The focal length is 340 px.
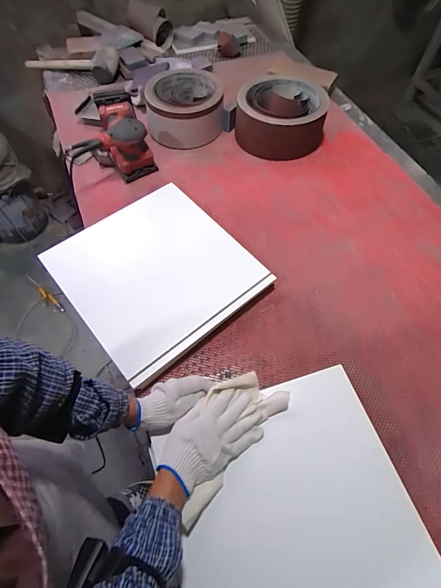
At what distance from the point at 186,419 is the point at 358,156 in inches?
34.06

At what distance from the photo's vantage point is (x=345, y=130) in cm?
104.7

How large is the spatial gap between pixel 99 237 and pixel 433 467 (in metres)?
0.800

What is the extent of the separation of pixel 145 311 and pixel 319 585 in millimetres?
523

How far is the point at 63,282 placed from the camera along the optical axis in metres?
0.724

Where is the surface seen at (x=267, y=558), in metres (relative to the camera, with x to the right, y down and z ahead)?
(0.071, 0.399, 0.511)

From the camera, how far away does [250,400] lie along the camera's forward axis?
587mm

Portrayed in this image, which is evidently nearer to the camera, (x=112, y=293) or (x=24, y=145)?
(x=112, y=293)

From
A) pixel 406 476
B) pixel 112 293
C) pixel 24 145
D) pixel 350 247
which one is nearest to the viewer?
pixel 406 476

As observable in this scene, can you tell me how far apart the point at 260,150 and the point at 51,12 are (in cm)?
108.4

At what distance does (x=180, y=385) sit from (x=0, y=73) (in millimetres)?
1582

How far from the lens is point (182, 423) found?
547 millimetres

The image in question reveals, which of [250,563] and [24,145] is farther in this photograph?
[24,145]

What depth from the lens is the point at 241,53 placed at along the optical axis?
4.281 ft

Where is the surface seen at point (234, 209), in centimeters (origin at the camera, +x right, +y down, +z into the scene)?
(3.5, -21.4, 85.3)

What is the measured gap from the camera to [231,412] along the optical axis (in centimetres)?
56.5

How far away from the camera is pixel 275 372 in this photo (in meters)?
0.670

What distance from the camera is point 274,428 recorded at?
2.003 ft

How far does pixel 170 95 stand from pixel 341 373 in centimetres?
87.3

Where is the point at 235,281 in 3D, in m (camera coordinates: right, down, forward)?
(0.033, -0.027, 0.725)

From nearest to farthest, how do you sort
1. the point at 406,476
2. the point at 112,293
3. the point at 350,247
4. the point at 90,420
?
the point at 90,420, the point at 406,476, the point at 112,293, the point at 350,247

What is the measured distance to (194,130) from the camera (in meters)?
0.941

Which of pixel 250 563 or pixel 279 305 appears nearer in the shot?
pixel 250 563
